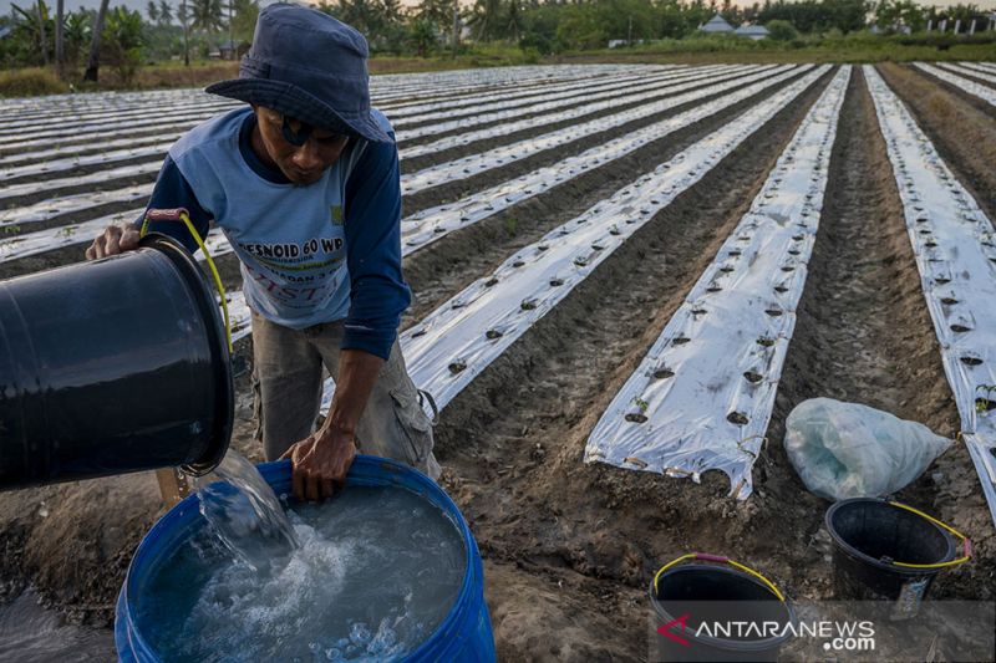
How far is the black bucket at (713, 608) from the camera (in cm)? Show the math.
Endpoints: (651, 613), (793, 613)
Real size ~ 35.7 cm
Apparent size = 793 - 651 = 142 px
Focal length ~ 680 px
Depth = focal length * real size / apparent size = 680 * 35.7 / 142 = 171.0 cm
